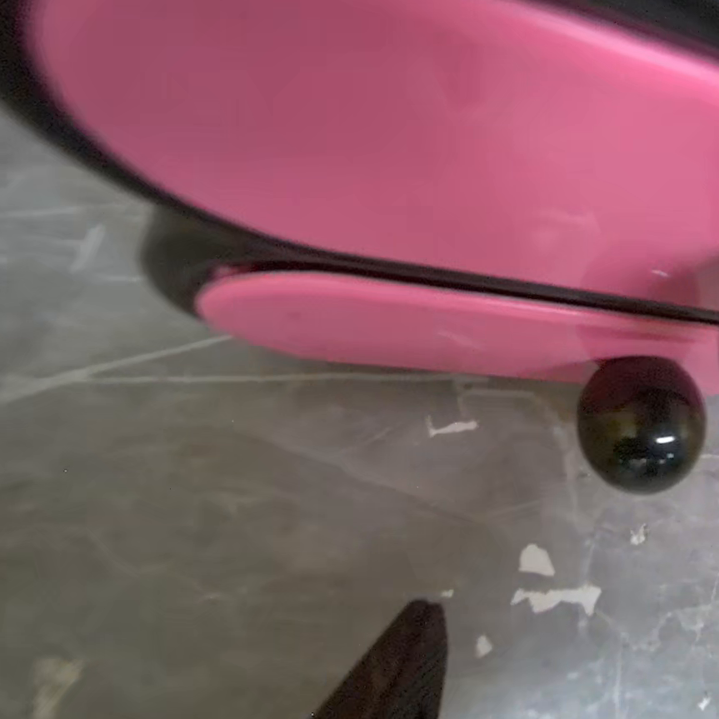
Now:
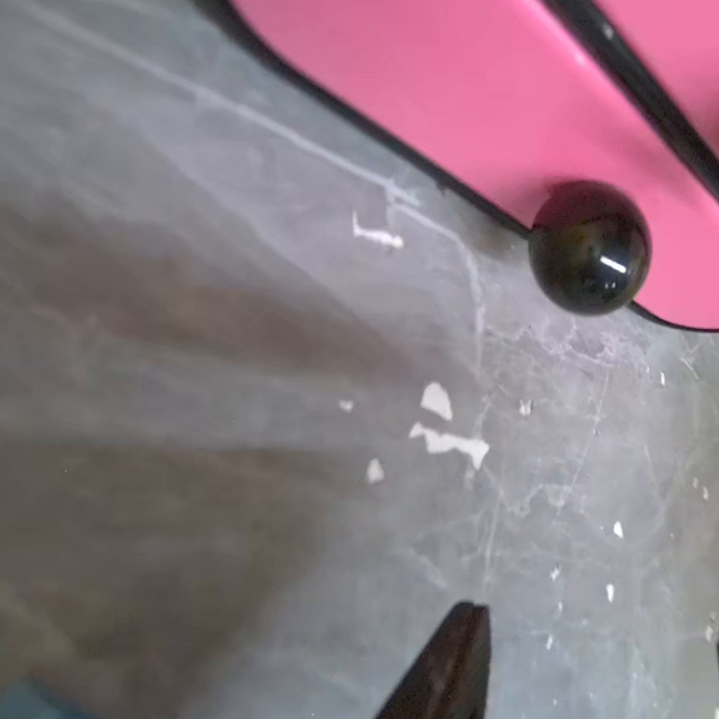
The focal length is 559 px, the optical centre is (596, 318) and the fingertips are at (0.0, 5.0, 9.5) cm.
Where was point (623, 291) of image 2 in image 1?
[675, 458]
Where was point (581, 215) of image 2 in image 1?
[614, 401]
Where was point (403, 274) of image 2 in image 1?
[482, 452]
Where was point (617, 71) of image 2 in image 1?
[573, 300]
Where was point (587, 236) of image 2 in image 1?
[621, 422]
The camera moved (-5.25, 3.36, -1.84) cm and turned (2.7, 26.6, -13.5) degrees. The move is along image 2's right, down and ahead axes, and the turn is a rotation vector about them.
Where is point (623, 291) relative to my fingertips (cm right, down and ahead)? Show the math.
In image 1: (675, 458)
Lens distortion: small
Without the rotation = (675, 458) rotated by (-2.7, -26.6, 13.5) degrees = (368, 479)
Disparity in x = 368 − 623 = -255 px
Pixels from centre = 368 − 596 = -228 px
Depth = (focal length × move right − pixels from centre × move ahead) / disparity = (559 × (-5.25) − (-228) × (-1.84)) / (-255) = (-2934.75 − 419.52) / (-255) = -3354.27 / (-255) = 13.2 cm
Right of the camera = (x − centre x) × depth / focal length = (623 − 596) × 13.2 / 559 = 0.6 cm
Down from the camera = (y − centre y) × depth / focal length = (291 − 318) × 13.2 / 559 = -0.6 cm
From the fingertips = (right, down, depth) − fingertips = (0.6, -0.6, 13.2) − (0.0, 5.0, 9.5) = (0.6, -5.6, 3.7) cm
If I closed now, would that point be between the fingertips? no
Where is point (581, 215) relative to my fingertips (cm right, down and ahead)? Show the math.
In image 1: (614, 401)
Lens distortion: small
Without the rotation = (614, 401) rotated by (-2.7, -26.6, 13.5) degrees = (313, 408)
Disparity in x = 313 − 581 = -268 px
Pixels from centre = 313 − 596 = -283 px
Depth = (focal length × move right − pixels from centre × move ahead) / disparity = (559 × (-5.25) − (-283) × (-1.84)) / (-268) = (-2934.75 − 520.72) / (-268) = -3455.47 / (-268) = 12.9 cm
Right of the camera ≈ -0.3 cm
Down from the camera ≈ -2.2 cm
From the fingertips = (right, down, depth) − fingertips = (-0.3, -2.2, 12.9) − (0.0, 5.0, 9.5) = (-0.3, -7.2, 3.4) cm
If I closed now, would that point be between the fingertips? no
